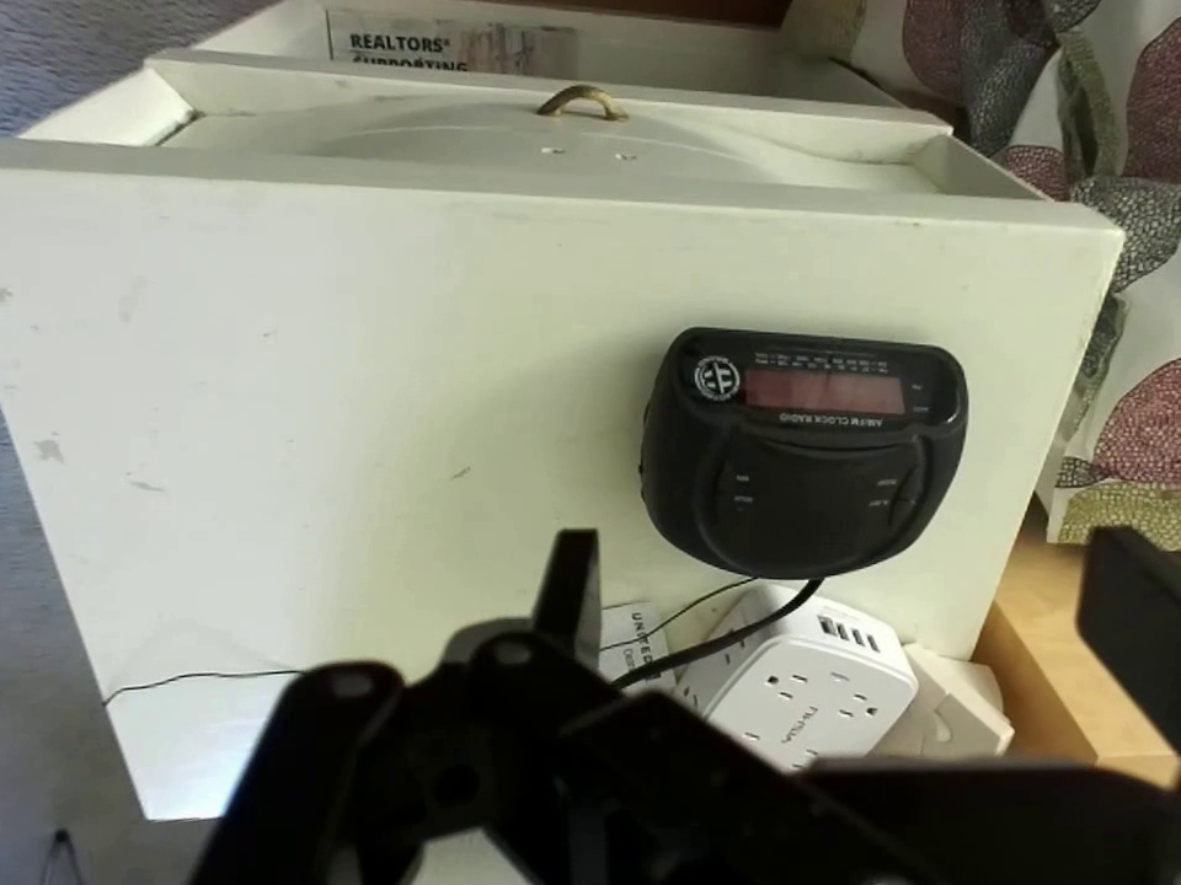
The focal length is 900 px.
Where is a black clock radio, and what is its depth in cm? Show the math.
Position in the image: (803, 428)
Edges: (643, 445), (955, 470)
Size in the image = √((955 - 643)² + (470 - 445)²) = 313 px
Real size ≈ 13.2 cm
Depth = focal length × real size / size in the image = 900 × 13.2 / 313 = 38.0 cm
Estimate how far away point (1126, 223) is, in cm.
51.7
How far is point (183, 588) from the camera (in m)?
0.412
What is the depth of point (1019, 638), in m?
0.499
